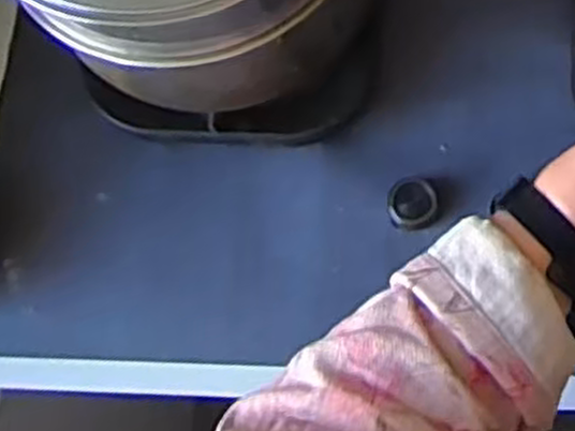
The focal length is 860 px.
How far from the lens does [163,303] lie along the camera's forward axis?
2.513 feet

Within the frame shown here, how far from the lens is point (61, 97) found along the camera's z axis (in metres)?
0.825

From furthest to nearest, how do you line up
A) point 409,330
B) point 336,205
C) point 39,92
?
point 39,92 > point 336,205 > point 409,330

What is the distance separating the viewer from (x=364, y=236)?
714mm

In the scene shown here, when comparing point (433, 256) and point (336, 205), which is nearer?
point (433, 256)

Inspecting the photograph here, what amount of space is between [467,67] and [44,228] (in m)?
0.392

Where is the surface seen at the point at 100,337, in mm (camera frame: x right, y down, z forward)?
(-147, 97, 762)

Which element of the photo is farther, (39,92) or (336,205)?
(39,92)

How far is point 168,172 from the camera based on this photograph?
0.761m

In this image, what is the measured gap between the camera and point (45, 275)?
770mm

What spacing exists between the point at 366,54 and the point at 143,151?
0.685 ft

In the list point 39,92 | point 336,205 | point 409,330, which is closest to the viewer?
point 409,330

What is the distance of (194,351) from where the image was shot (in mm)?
766

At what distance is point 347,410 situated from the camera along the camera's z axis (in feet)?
1.401

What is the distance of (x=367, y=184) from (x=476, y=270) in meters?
0.285

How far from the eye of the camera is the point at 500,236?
0.444 metres

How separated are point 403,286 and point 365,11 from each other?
0.292 metres

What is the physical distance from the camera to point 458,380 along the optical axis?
1.418 feet

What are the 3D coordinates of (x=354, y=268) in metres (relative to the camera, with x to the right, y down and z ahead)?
(0.056, 0.043, 0.715)

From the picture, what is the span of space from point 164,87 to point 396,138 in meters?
0.202

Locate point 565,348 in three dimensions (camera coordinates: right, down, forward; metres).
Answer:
(0.148, 0.072, 0.446)

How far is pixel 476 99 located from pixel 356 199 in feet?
0.502
